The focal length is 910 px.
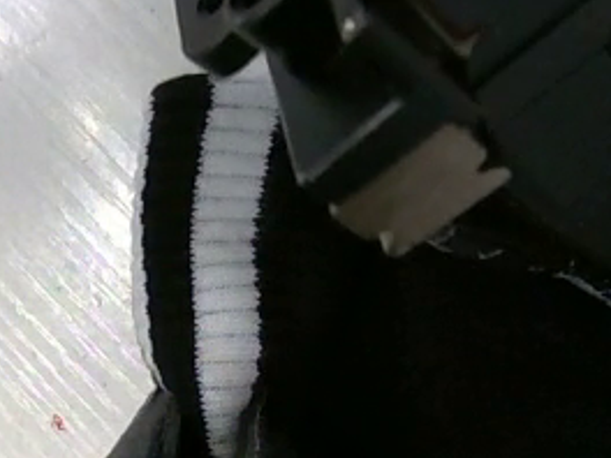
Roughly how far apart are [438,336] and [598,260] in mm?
39

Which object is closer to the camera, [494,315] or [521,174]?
[521,174]

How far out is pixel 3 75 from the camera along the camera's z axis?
169 millimetres

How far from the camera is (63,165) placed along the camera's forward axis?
0.551ft

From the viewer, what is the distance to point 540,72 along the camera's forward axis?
0.072 m

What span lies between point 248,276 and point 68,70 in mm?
60

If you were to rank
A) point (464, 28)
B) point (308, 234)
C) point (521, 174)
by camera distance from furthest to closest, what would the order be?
point (308, 234) → point (521, 174) → point (464, 28)

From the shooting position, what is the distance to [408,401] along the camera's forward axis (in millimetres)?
149

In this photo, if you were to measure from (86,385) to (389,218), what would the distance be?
0.107 metres

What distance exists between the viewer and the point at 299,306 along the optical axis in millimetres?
139

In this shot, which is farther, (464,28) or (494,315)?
(494,315)

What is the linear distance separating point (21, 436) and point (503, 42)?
13.7 centimetres

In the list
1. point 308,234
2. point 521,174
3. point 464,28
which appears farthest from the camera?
point 308,234

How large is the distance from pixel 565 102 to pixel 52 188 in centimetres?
10.8

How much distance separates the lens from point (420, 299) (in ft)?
0.488

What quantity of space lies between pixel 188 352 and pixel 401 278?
0.039 metres

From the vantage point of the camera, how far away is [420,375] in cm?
14.9

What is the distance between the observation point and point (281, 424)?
0.455 feet

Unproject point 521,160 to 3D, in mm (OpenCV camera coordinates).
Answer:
(21, -7, 92)

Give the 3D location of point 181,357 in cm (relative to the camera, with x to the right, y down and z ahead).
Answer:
(-1.8, 1.9, 13.0)

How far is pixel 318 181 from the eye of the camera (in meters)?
0.073

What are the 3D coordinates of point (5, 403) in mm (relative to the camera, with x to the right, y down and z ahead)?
(-59, 34, 174)
